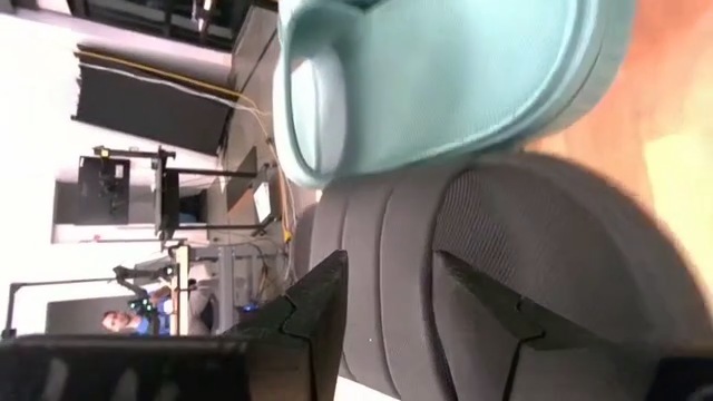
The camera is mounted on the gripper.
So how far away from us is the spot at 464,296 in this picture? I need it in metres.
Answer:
0.08 metres
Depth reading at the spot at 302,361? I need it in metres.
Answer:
0.05 metres
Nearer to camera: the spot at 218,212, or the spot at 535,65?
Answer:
the spot at 535,65
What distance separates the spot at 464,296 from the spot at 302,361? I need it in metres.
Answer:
0.04 metres
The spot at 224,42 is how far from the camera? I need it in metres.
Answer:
4.86 metres
